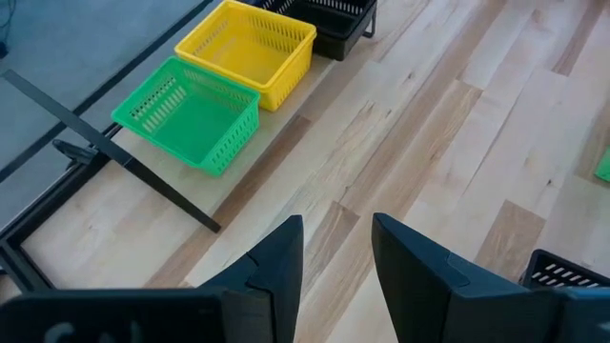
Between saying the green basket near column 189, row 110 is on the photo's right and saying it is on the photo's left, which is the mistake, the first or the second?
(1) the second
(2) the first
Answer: 2
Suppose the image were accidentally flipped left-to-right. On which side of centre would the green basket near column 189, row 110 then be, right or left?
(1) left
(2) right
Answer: 2
